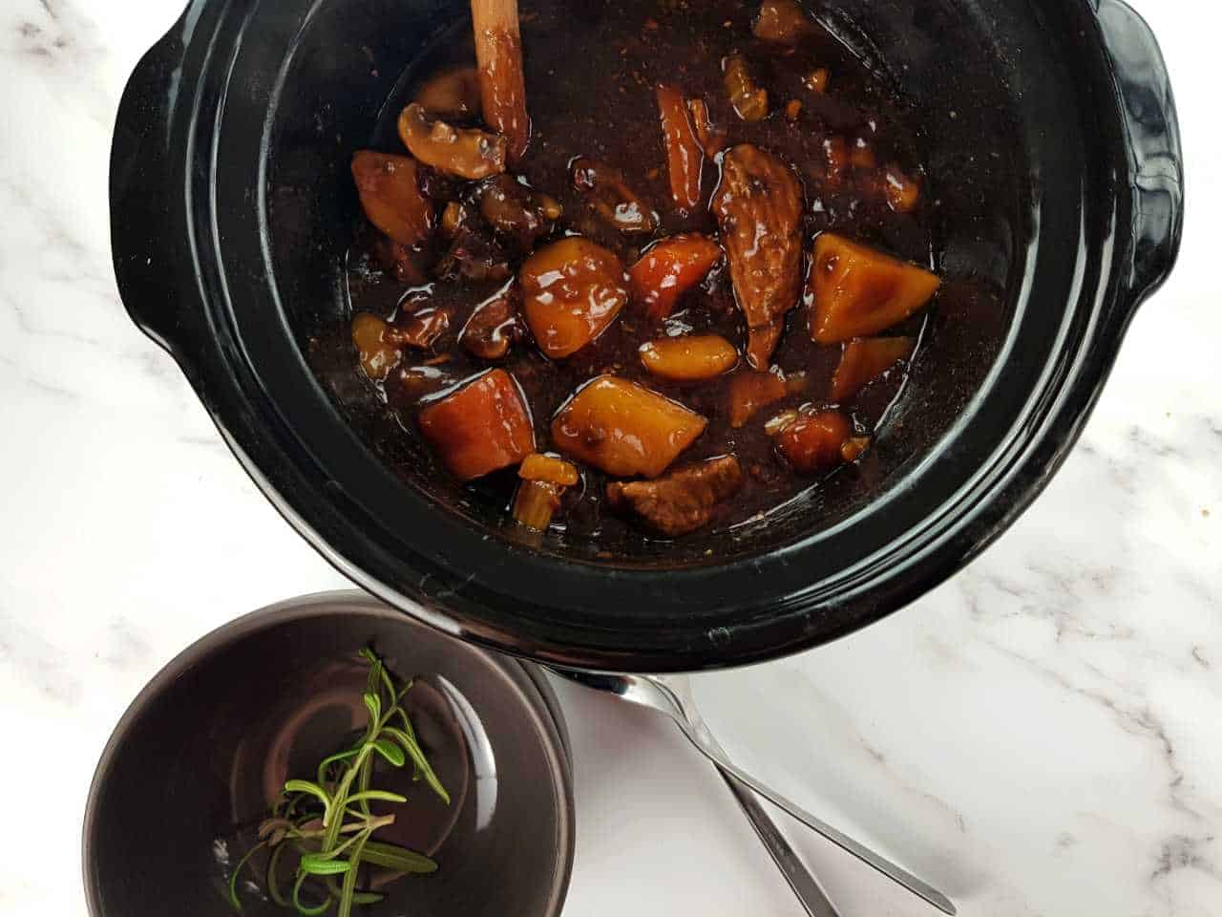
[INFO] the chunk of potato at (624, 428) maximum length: 0.04 m.
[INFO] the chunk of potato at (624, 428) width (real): 0.03 m.
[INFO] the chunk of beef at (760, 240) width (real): 0.02 m.
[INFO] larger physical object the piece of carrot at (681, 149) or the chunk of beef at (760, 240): The chunk of beef.
